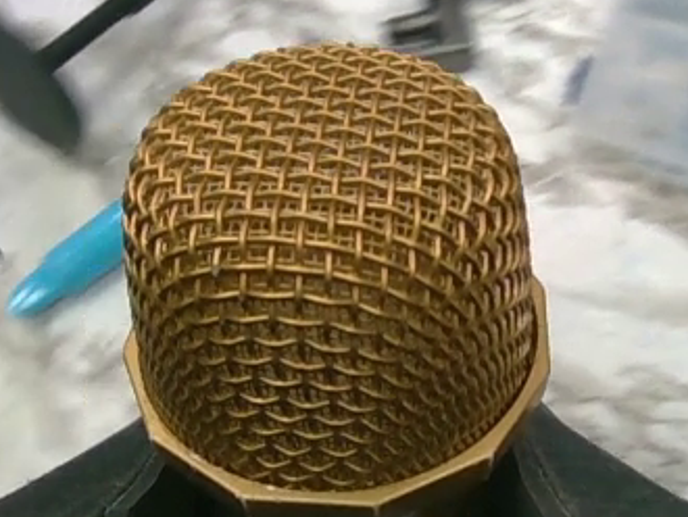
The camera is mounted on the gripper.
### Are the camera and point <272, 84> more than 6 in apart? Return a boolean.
False

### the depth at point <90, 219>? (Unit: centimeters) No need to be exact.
54 cm.

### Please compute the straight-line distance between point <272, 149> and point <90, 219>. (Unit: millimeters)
474 mm.

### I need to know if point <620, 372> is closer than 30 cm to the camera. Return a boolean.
False

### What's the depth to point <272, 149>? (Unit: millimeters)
89 mm.

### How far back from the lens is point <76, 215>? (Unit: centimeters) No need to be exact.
58 cm.

